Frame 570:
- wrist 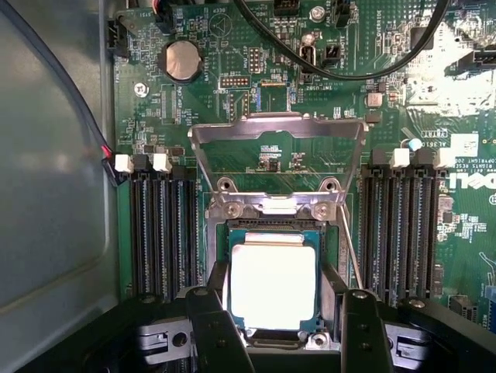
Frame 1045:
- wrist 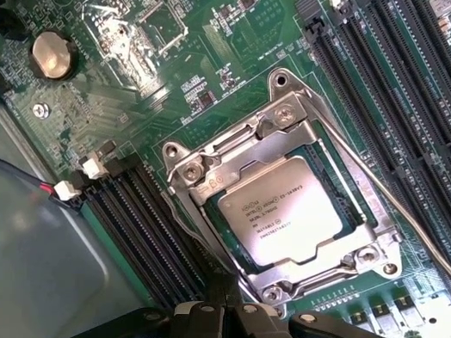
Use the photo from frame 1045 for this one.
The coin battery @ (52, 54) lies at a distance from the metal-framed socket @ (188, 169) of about 82 millimeters.
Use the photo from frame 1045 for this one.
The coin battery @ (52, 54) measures 22 millimeters across.
